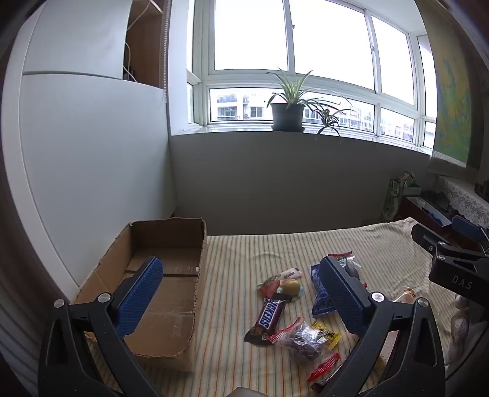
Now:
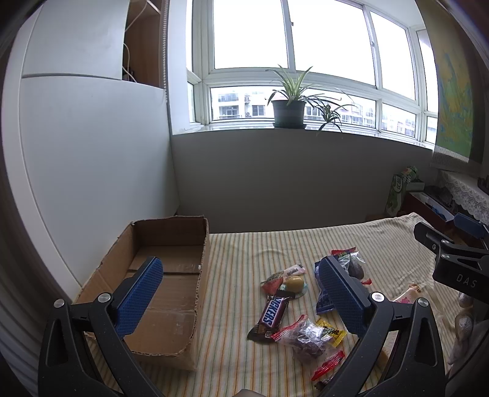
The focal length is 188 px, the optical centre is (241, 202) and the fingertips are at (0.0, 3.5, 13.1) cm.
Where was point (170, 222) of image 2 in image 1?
[168, 223]
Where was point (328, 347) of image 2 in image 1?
[324, 349]
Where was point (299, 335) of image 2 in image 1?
[295, 338]
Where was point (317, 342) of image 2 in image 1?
[313, 345]
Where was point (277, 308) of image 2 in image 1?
[274, 310]
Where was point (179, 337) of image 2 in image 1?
[178, 339]
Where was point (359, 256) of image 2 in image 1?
[355, 261]
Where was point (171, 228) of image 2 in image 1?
[169, 230]
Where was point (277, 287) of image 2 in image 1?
[274, 290]
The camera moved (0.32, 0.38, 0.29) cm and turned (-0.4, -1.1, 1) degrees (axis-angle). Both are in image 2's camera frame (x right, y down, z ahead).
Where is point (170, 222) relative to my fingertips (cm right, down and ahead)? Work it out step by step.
In image 1: (168, 223)
Lens distortion: small
Corrected for the turn = (168, 223) rotated by (0.4, 1.1, -1) degrees = (173, 223)
Disparity in x = 173 - 170 = 3 px, too small to triangulate
Depth by eye ≈ 33.9 cm
Right of the camera ≈ -13.4 cm
Down from the camera ≈ 3.8 cm
Offset = (right, down, depth) - fingertips = (-13.4, 3.8, 33.9) - (0.0, 3.5, 13.1) = (-13.4, 0.3, 20.8) cm
Between the fingers? no
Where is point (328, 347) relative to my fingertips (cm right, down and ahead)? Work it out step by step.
In image 1: (324, 349)
Lens distortion: too large to triangulate
Depth by eye ≈ 14.4 cm
Right of the camera ≈ 9.7 cm
Down from the camera ≈ 16.0 cm
Offset = (right, down, depth) - fingertips = (9.7, 16.0, 14.4) - (0.0, 3.5, 13.1) = (9.7, 12.5, 1.3) cm
Between the fingers? no
